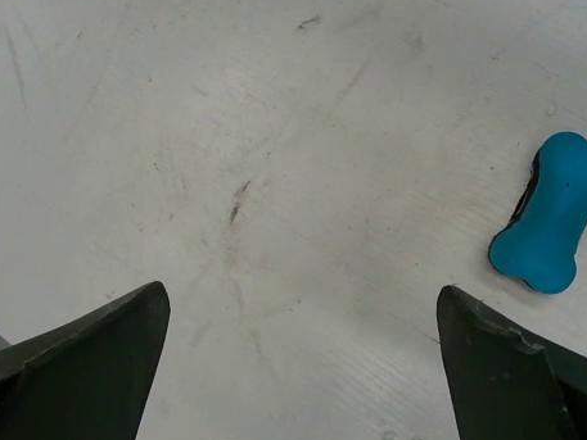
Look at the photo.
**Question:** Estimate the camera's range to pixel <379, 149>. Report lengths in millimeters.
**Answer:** Depth: 273 mm.

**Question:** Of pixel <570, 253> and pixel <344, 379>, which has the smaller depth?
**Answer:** Pixel <570, 253> sits closer.

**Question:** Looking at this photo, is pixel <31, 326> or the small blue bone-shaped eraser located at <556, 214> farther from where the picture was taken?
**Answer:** It would be pixel <31, 326>.

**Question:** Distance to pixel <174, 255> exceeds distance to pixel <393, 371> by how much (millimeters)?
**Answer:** Around 51 mm deeper.

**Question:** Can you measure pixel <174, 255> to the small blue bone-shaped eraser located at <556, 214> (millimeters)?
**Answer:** They're about 213 mm apart.

